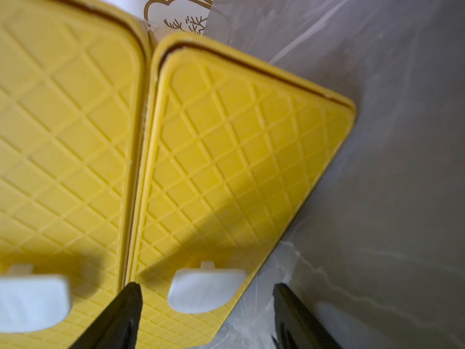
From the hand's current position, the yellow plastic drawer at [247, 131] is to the right.
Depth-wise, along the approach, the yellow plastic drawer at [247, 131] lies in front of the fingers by 0.5cm.
